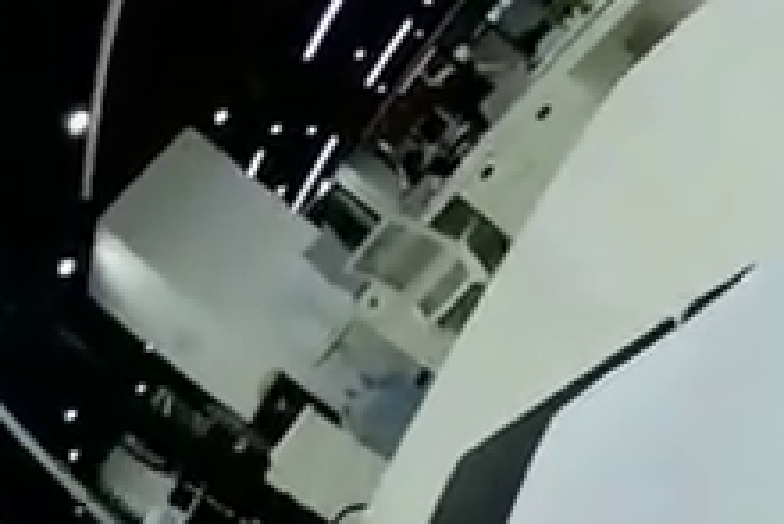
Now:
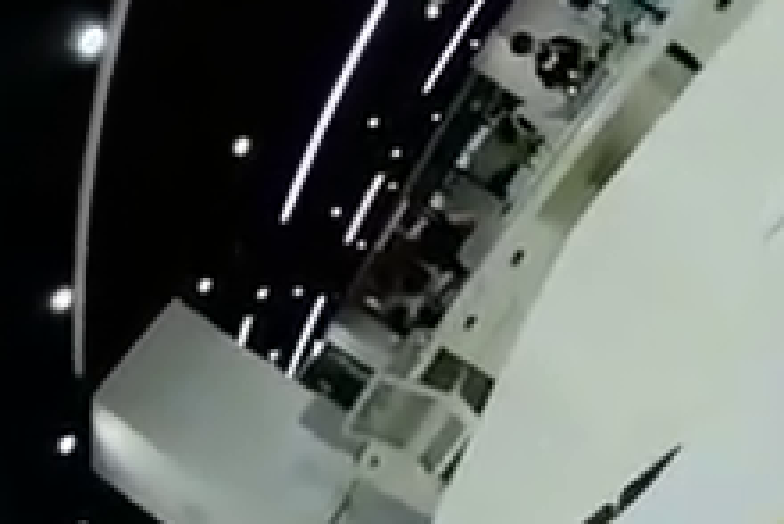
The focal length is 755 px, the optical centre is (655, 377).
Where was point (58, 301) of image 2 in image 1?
[74, 122]
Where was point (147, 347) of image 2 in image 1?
[155, 175]
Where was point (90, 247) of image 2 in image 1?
[110, 71]
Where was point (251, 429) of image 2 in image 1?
[251, 261]
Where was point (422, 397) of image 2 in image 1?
[430, 241]
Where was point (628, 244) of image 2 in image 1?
[681, 99]
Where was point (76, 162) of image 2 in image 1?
out of view
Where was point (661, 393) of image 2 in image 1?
[719, 226]
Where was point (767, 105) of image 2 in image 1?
out of view
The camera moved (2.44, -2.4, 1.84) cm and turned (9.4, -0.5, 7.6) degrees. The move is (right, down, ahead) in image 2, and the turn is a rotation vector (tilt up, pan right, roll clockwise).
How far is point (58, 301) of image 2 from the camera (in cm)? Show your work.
Same point in image 1: (74, 122)
Lens distortion: too large to triangulate
Estimated depth ~ 311.6 cm
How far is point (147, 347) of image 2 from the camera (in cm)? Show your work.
Same point in image 1: (155, 175)
Lens distortion: too large to triangulate
Estimated depth ~ 408.0 cm
